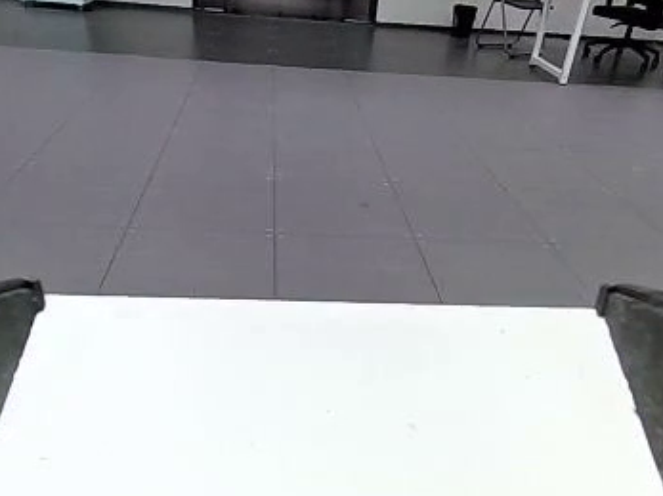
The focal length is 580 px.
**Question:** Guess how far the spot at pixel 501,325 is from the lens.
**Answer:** 377 millimeters

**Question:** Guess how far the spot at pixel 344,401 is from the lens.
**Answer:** 311 millimeters

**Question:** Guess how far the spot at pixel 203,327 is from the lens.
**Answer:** 348 millimeters

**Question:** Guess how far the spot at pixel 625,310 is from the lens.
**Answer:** 91 millimeters

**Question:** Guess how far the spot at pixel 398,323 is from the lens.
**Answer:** 369 millimeters

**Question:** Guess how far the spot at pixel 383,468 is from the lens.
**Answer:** 278 millimeters

